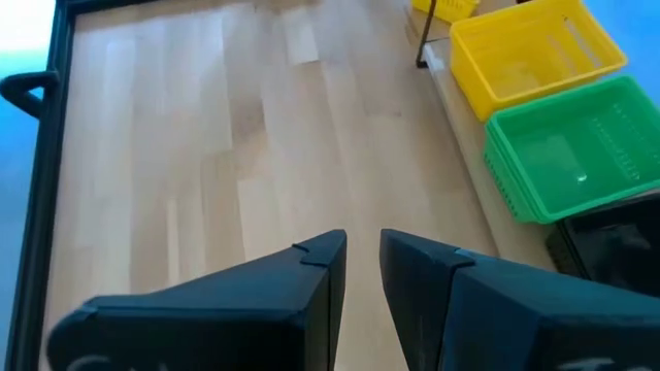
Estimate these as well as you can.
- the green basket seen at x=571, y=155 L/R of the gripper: right
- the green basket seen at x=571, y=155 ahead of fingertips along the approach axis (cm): 28.1
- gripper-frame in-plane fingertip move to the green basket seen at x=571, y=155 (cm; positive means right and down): (26.8, 4.0)
